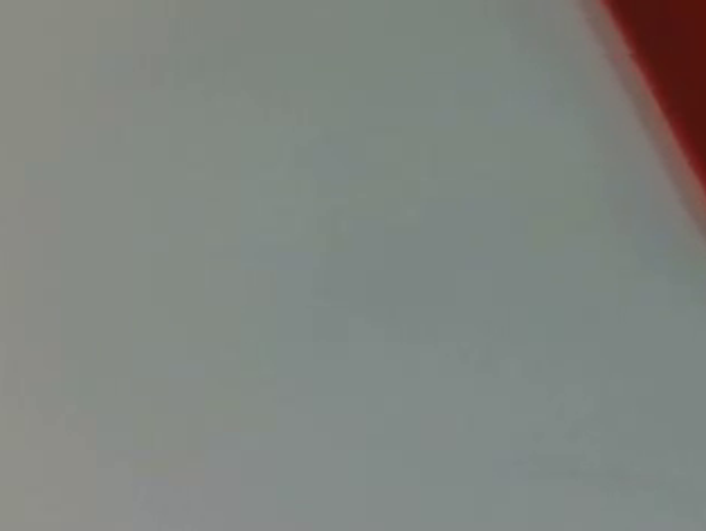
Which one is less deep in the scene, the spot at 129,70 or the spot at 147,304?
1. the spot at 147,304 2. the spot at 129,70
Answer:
1.
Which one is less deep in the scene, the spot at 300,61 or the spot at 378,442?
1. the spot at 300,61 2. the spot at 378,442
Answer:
2.
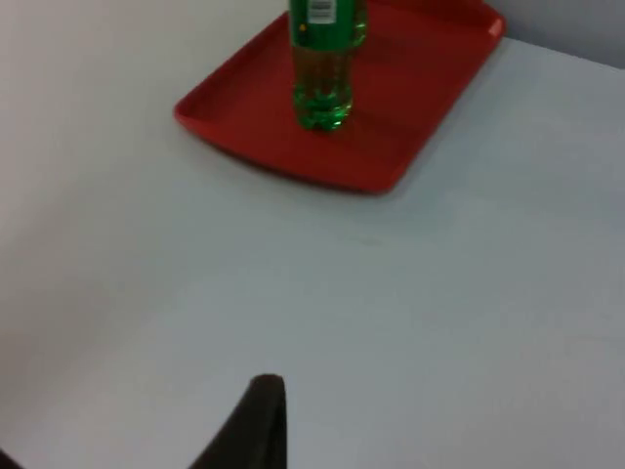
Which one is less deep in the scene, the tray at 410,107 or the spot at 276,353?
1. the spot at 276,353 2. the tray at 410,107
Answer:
1.
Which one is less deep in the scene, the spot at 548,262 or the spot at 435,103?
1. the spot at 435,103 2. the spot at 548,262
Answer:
2.
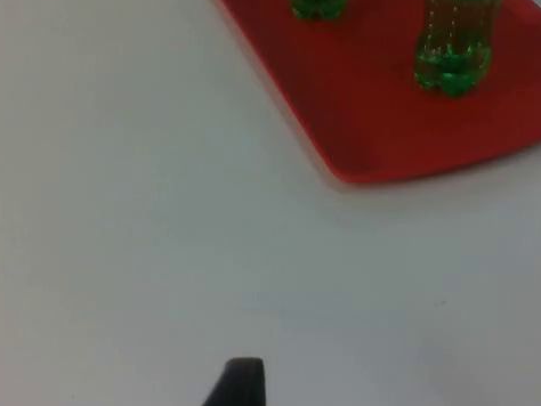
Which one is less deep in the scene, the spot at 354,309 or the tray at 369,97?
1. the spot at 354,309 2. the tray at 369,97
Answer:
1.
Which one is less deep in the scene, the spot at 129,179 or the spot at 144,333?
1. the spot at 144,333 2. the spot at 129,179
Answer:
1.
